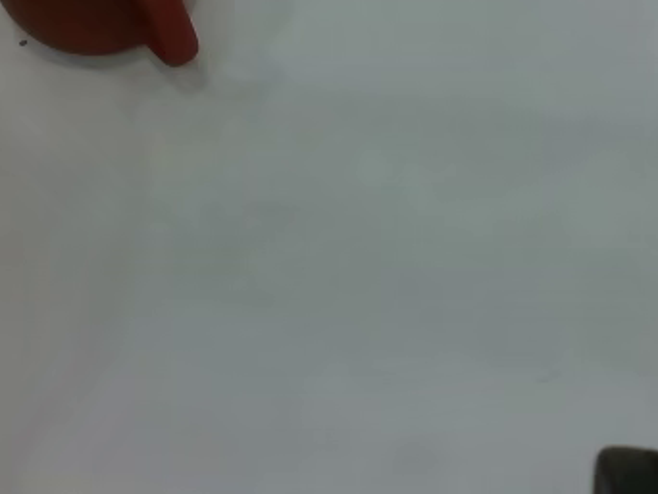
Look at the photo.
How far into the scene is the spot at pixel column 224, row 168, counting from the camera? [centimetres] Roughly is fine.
Approximately 56 centimetres

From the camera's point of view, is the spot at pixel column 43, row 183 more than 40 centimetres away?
Yes

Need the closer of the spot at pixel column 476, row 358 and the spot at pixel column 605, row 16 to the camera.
The spot at pixel column 476, row 358

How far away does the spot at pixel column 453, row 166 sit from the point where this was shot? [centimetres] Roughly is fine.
Approximately 55 centimetres

